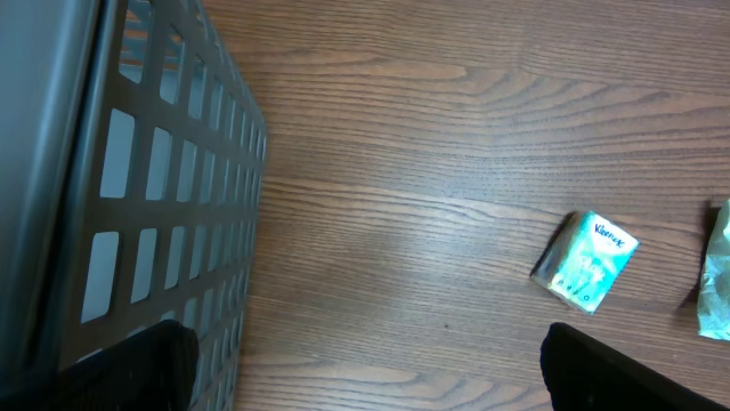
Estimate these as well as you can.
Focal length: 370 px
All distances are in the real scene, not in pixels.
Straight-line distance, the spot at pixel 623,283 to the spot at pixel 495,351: 0.131 m.
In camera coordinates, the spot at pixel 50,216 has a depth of 0.080 m.
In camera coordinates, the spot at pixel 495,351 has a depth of 0.335 m.
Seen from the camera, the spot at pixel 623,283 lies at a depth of 0.333 m.
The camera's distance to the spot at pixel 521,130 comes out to 0.339 m.
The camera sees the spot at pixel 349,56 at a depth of 0.345 m.
